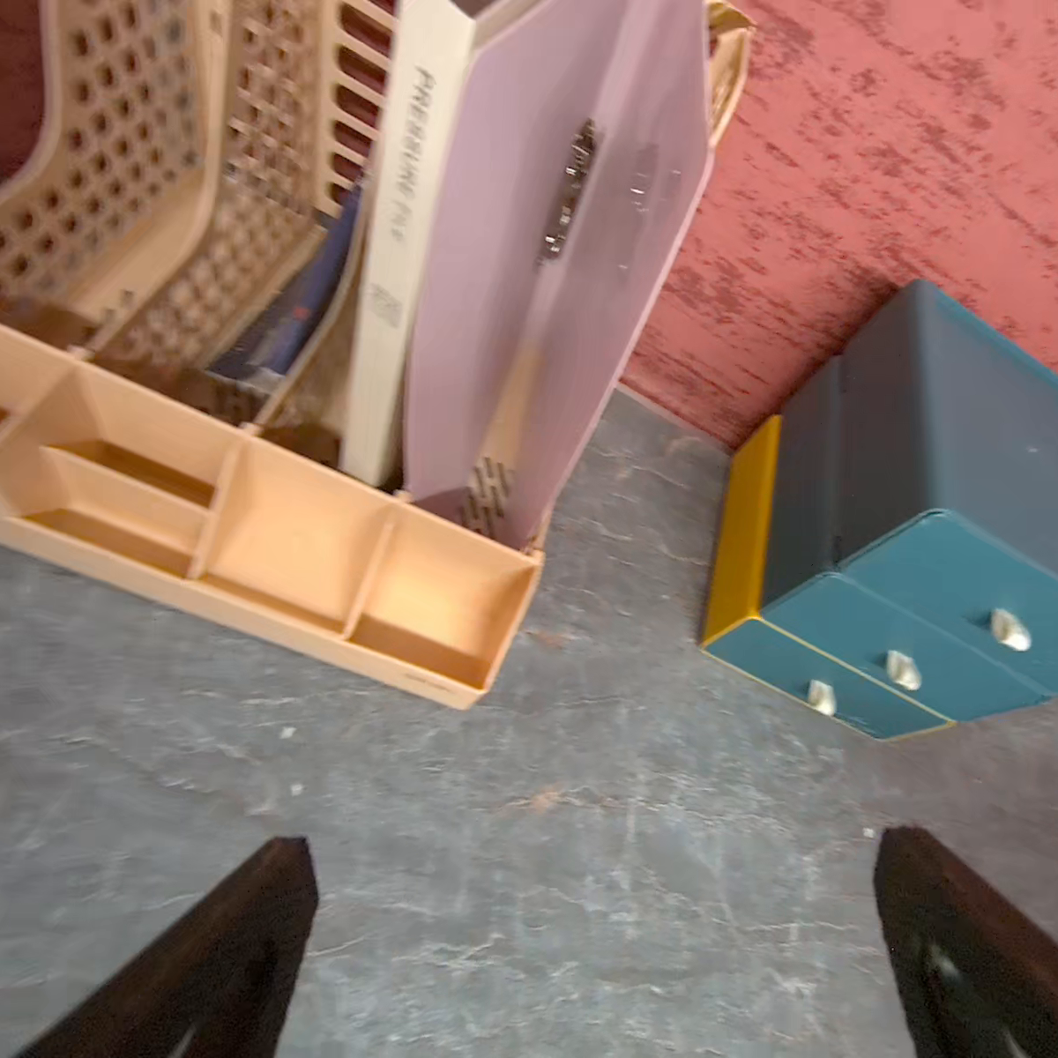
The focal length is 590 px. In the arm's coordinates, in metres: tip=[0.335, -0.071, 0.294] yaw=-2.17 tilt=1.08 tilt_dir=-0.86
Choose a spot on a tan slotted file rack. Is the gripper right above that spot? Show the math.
Tan slotted file rack: at (168, 460)
Where the gripper would land: (365, 895)
Gap right in the image ≈ -0.145 m
Gap up in the image ≈ 0.191 m
Image right, in the arm's axes = (cos(yaw), sin(yaw)) = (cos(-2.17), sin(-2.17)) = (-0.564, -0.826)
Image up, in the arm's axes = (-sin(yaw), cos(yaw)) = (0.826, -0.564)
Move = gap right × image right + gap up × image up = -0.145 × (-0.564, -0.826) + 0.191 × (0.826, -0.564) = (0.240, 0.012) m
New position = tip + move = (0.335, -0.071) + (0.240, 0.012) = (0.575, -0.059) m
Length of the move = √(0.240² + 0.012²) = 0.240 m
Lined up (within 0.02 m)? 0.240 ≥ 0.02, so no
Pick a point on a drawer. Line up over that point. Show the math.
Drawer: at (949, 566)
Where the gripper would land: (365, 895)
Gap right in the image ≈ 0.250 m
Gap up in the image ≈ 0.141 m
Image right, in the arm's axes = (cos(yaw), sin(yaw)) = (cos(-2.17), sin(-2.17)) = (-0.564, -0.826)
Image up, in the arm's axes = (-sin(yaw), cos(yaw)) = (0.826, -0.564)
Move = gap right × image right + gap up × image up = 0.250 × (-0.564, -0.826) + 0.141 × (0.826, -0.564) = (-0.025, -0.286) m
New position = tip + move = (0.335, -0.071) + (-0.025, -0.286) = (0.310, -0.357) m
Length of the move = √((-0.025)² + (-0.286)²) = 0.287 m
Lined up already (within 0.02 m)? 0.287 ≥ 0.02, so no
